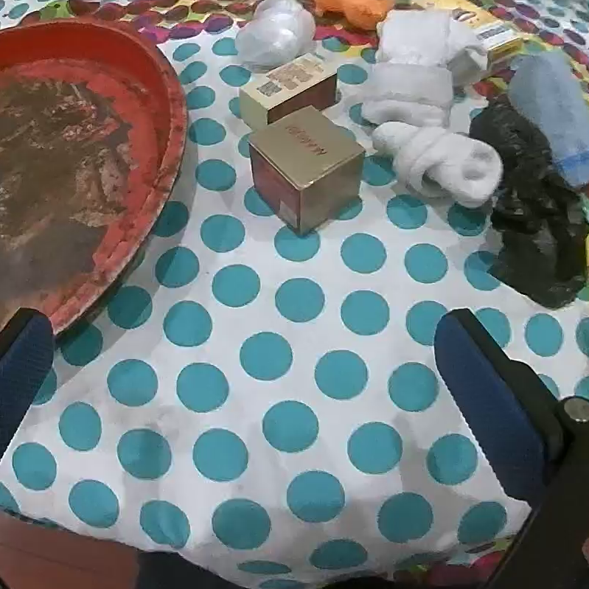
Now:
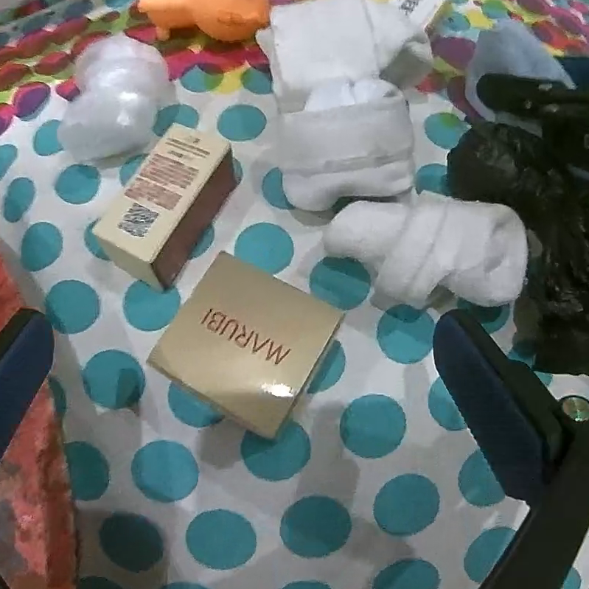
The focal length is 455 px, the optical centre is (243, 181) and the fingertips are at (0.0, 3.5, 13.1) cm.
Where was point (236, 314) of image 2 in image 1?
[306, 130]
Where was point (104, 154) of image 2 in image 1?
[259, 63]
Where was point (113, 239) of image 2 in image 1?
[250, 93]
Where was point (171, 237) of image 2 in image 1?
[284, 102]
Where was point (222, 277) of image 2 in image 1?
[305, 115]
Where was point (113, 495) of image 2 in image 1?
[182, 235]
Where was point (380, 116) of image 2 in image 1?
[428, 76]
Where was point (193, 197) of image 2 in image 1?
[305, 88]
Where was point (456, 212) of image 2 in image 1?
[454, 136]
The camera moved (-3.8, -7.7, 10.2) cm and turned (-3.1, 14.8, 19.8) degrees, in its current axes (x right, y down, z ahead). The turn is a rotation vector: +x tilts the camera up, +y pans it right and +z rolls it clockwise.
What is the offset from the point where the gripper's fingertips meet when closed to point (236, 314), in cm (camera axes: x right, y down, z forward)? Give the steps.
In image 1: (306, 130)
Lens distortion: small
Without the rotation = (306, 130) rotated by (3.1, -14.8, -19.8) degrees = (165, 107)
Parallax in y = 107 - 314 = -207 px
Pixels from centre = 107 - 181 = -74 px
Depth = (focal length * move down - pixels from centre * move ahead) / parallax = (455 * (-7.7) - (-74) * 10.2) / (-207) = (-3503.5 - (-754.8)) / (-207) = -2748.7 / (-207) = 13.3 cm
Right of the camera = (x - centre x) * depth / focal length = (236 - 243) * 13.3 / 455 = -0.2 cm
Down from the camera = (y - centre y) * depth / focal length = (314 - 181) * 13.3 / 455 = 3.9 cm
Offset = (right, down, depth) - fingertips = (-0.2, 3.9, 13.3) - (0.0, 3.5, 13.1) = (-0.2, 0.4, 0.2) cm
Between the fingers? yes
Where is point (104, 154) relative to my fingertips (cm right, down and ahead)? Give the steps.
In image 1: (259, 63)
Lens distortion: small
Without the rotation = (259, 63) rotated by (3.1, -14.8, -19.8) degrees = (93, 54)
Parallax in y = 54 - 154 = -100 px
Pixels from centre = 54 - 181 = -127 px
Depth = (focal length * move down - pixels from centre * move ahead) / parallax = (455 * (-7.7) - (-127) * 10.2) / (-100) = (-3503.5 - (-1295.4)) / (-100) = -2208.1 / (-100) = 22.1 cm
Right of the camera ≈ -7.0 cm
Down from the camera ≈ -1.4 cm
Offset = (right, down, depth) - fingertips = (-7.0, -1.4, 22.1) - (0.0, 3.5, 13.1) = (-7.0, -4.9, 9.0) cm
Between the fingers? no
